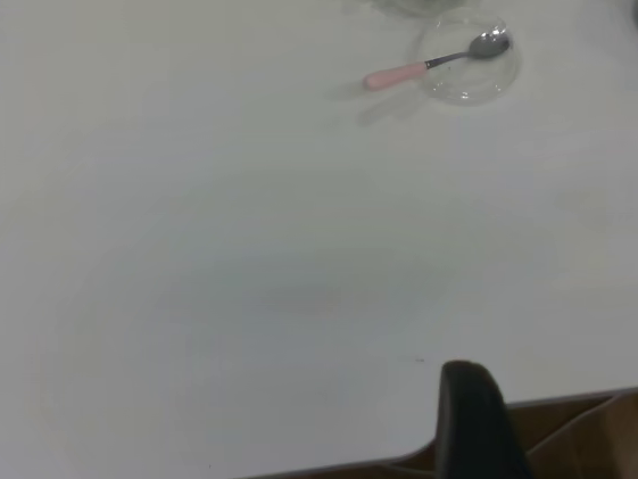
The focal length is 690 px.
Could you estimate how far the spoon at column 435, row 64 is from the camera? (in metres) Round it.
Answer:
Approximately 0.57 metres.
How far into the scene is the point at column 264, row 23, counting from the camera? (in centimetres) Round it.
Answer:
Approximately 60 centimetres.
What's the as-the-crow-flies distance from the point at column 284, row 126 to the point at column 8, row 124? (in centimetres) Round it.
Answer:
Approximately 22 centimetres.
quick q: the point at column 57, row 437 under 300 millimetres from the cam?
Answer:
Nope.
